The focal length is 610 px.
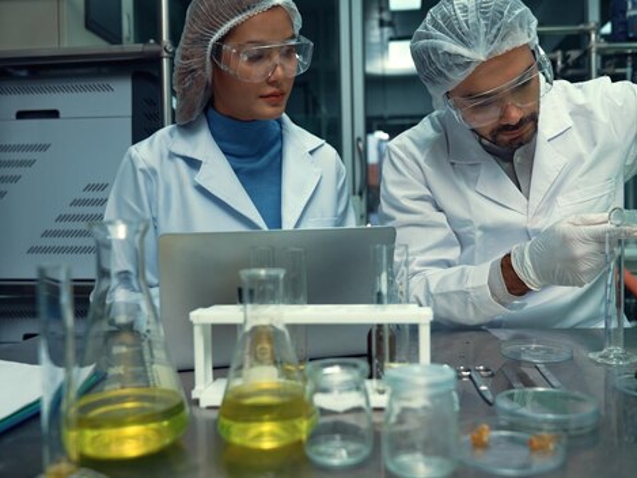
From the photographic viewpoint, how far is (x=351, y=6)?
3120 millimetres

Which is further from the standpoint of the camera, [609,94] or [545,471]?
[609,94]

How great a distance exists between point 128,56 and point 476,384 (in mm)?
1479

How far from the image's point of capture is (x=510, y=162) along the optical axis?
1.55 meters

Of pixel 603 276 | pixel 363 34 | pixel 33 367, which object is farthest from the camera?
pixel 363 34

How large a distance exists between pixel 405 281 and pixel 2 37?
1718mm

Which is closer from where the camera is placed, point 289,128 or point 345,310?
point 345,310

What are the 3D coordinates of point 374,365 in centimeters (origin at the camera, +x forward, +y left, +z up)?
(81, -8, -17)

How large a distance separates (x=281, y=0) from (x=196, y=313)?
0.92 m

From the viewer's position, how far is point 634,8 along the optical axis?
8.73 feet

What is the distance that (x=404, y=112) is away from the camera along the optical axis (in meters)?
3.56

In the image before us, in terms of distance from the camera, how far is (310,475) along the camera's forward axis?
0.58 metres

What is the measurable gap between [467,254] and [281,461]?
1000mm

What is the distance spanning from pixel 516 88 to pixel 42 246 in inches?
54.9

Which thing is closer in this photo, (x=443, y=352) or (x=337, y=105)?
(x=443, y=352)

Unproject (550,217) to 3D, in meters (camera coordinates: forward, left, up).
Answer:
(1.44, -0.56, 0.05)

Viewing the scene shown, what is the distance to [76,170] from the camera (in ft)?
5.91

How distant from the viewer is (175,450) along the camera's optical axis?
656 millimetres

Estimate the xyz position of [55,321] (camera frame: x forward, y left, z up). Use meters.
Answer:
(0.51, 0.22, -0.07)

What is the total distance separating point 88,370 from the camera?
0.63 metres

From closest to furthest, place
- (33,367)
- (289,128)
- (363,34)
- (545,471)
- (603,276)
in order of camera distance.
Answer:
1. (545,471)
2. (33,367)
3. (603,276)
4. (289,128)
5. (363,34)

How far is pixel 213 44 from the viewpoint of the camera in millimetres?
1429

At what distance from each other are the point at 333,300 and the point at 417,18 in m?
3.13
